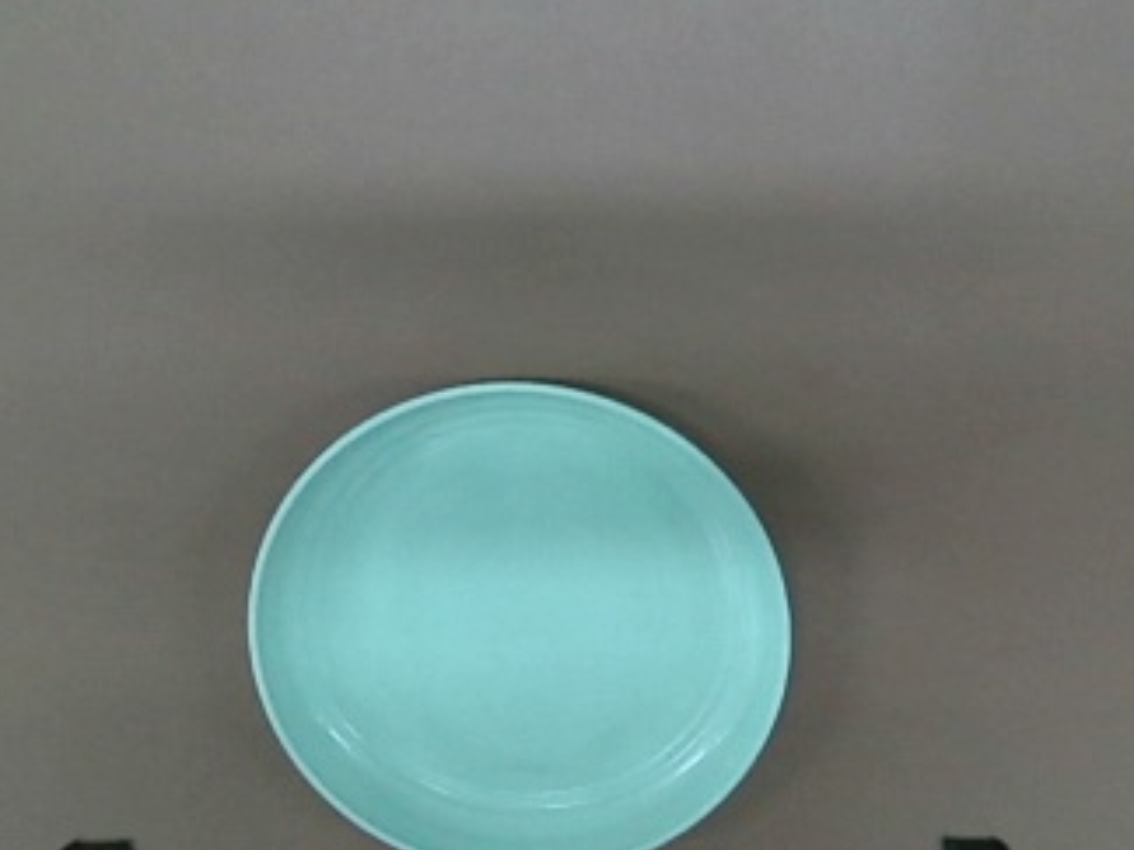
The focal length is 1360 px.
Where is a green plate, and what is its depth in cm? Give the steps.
Position in the image: (519, 603)
Opposite edges: (250, 629), (789, 629)
Apparent size = 789 - 250 = 539 px
True size ≈ 19.7 cm
Depth = focal length × true size / apparent size = 1360 × 19.7 / 539 = 49.7 cm
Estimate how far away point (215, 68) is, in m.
0.469
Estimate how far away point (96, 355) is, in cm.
49.6
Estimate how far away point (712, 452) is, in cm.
50.2
